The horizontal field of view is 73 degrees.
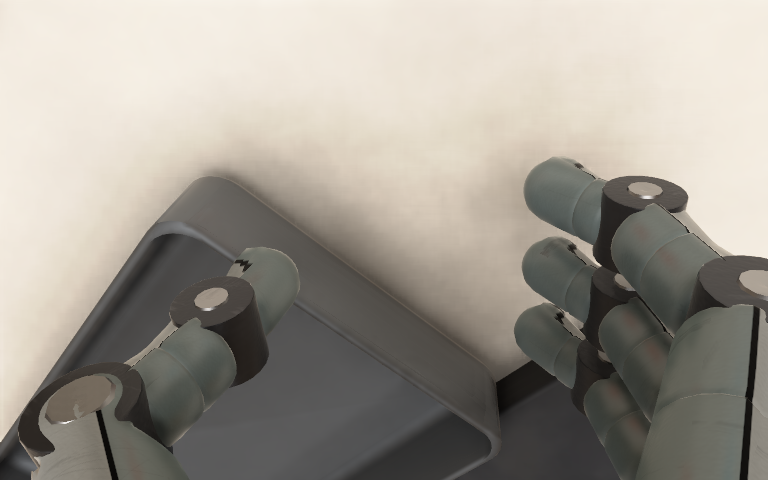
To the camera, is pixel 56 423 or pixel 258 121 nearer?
pixel 56 423

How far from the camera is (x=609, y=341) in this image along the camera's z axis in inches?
3.71

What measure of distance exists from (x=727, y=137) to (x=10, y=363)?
0.258 m

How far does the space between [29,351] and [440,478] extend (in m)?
0.163

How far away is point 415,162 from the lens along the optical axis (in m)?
0.141

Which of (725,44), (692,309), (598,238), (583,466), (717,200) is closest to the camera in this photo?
(692,309)

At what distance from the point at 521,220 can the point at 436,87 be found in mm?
45

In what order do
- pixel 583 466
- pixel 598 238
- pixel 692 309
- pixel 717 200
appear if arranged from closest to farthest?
pixel 692 309 < pixel 598 238 < pixel 717 200 < pixel 583 466

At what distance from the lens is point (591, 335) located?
10.4cm

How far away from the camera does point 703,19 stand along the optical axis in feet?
0.377

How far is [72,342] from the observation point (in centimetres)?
15.1

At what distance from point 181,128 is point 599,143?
11.1cm

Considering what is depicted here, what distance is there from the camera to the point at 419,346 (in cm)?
15.5

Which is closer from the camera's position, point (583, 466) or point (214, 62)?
point (214, 62)

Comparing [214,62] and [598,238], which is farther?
[214,62]

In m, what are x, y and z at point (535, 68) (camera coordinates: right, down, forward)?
(0.036, -0.041, 0.124)

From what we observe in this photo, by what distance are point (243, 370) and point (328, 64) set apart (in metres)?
0.076

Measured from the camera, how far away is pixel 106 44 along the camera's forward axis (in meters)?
0.132

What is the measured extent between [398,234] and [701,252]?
3.58 inches

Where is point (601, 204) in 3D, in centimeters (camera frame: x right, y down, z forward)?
(3.9, -0.6, 9.2)

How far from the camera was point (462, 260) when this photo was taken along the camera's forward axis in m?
0.157

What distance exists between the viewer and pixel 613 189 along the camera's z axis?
9.1 cm

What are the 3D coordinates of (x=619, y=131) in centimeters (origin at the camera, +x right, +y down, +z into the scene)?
(5.9, -2.7, 13.0)
